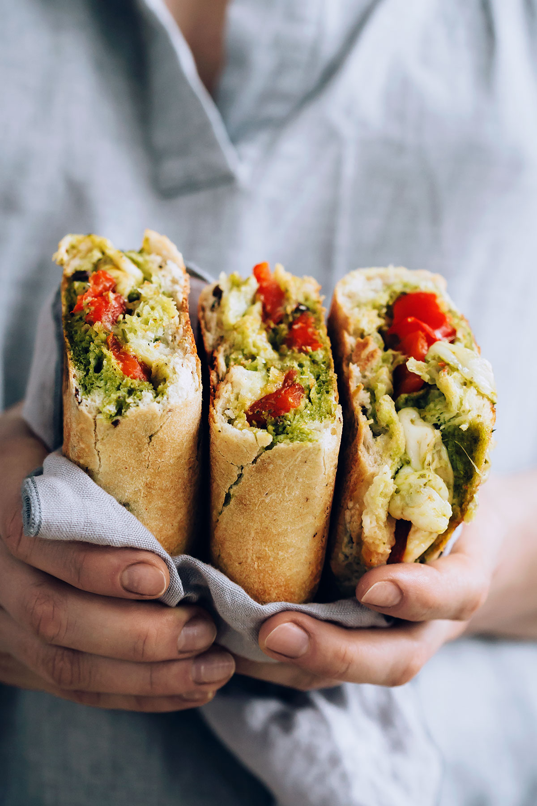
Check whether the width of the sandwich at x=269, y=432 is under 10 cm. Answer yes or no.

Yes

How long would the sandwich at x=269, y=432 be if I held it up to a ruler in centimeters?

Somewhere around 12.4 cm.

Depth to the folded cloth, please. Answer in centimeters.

I'd estimate 32.4 cm.

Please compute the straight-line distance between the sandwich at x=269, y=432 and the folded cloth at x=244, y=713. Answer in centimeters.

About 14.3 cm apart.

